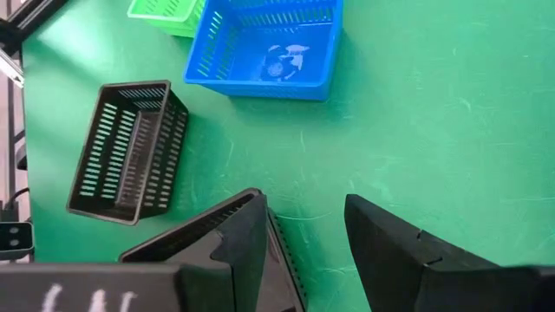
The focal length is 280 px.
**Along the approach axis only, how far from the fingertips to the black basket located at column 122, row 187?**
0.224 m.

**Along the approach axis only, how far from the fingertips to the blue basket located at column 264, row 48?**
0.252 m.

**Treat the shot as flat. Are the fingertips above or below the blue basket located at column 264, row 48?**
Below.

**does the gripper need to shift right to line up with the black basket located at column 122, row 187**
No.

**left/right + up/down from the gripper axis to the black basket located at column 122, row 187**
0.210 m to the left; 0.104 m down.

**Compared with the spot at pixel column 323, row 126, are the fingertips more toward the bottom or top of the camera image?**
Bottom.

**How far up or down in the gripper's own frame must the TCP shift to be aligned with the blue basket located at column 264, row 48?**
0.060 m up.

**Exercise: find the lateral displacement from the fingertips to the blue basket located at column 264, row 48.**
0.028 m to the left.

